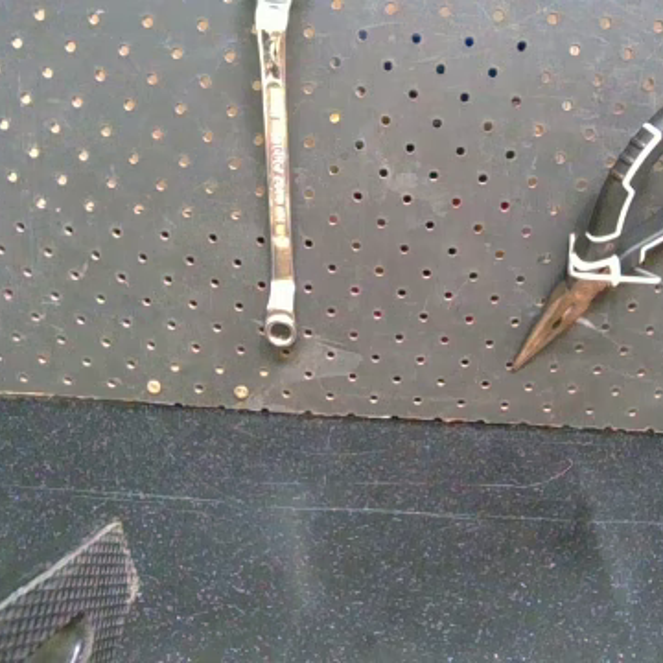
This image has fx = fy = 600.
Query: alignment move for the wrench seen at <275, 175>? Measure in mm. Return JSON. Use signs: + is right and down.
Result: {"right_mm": -81, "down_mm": -11}
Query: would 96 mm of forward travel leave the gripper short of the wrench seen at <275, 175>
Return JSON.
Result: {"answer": true}
